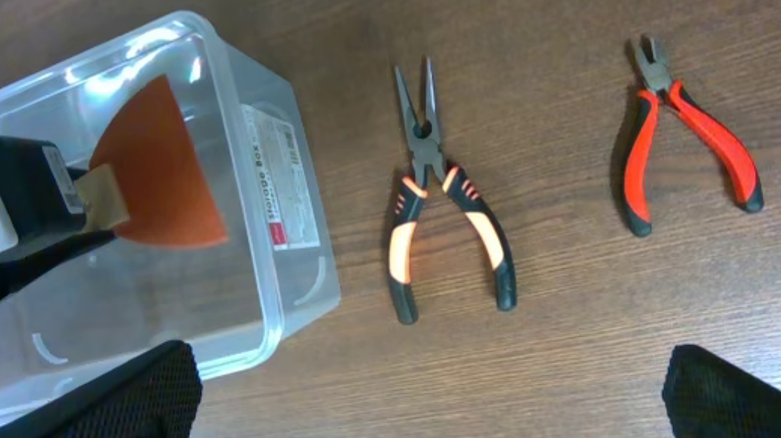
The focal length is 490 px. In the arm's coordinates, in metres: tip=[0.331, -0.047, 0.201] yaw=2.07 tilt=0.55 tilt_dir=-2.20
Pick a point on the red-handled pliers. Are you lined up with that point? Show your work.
Red-handled pliers: pixel (667, 88)
Where the gripper would land: (519, 267)
Offset right in the image ≈ 0.084 m
Offset up in the image ≈ 0.104 m
Image right, in the arm's axes = (cos(yaw), sin(yaw)) = (cos(2.07), sin(2.07)) = (-0.479, 0.878)
Image up, in the arm's axes = (-sin(yaw), cos(yaw)) = (-0.878, -0.479)
Move = offset right · image right + offset up · image up = 0.084 · (-0.479, 0.878) + 0.104 · (-0.878, -0.479) = (-0.132, 0.024) m
Target = tip + move = (0.331, -0.047) + (-0.132, 0.024) = (0.199, -0.023) m
Length of the move = √((-0.132)² + 0.024²) = 0.134 m
Lined up (within 0.02 m)? 0.134 ≥ 0.02, so no
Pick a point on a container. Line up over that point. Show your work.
Container: pixel (226, 297)
Where the gripper would land: (519, 267)
Offset right in the image ≈ -0.209 m
Offset up in the image ≈ -0.027 m
Image right, in the arm's axes = (cos(yaw), sin(yaw)) = (cos(2.07), sin(2.07)) = (-0.479, 0.878)
Image up, in the arm's axes = (-sin(yaw), cos(yaw)) = (-0.878, -0.479)
Move = offset right · image right + offset up · image up = -0.209 · (-0.479, 0.878) + (-0.027) · (-0.878, -0.479) = (0.124, -0.171) m
Target = tip + move = (0.331, -0.047) + (0.124, -0.171) = (0.455, -0.218) m
Length of the move = √(0.124² + (-0.171)²) = 0.211 m
Already lined up (within 0.02 m)? 0.211 ≥ 0.02, so no
